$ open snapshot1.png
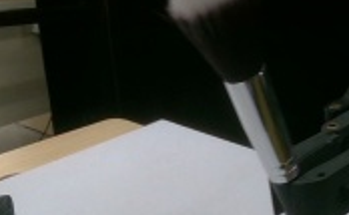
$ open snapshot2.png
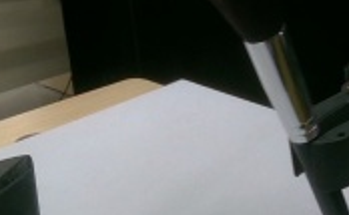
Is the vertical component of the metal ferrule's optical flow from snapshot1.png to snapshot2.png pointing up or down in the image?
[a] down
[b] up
b
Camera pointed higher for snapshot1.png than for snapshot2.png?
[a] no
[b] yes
b
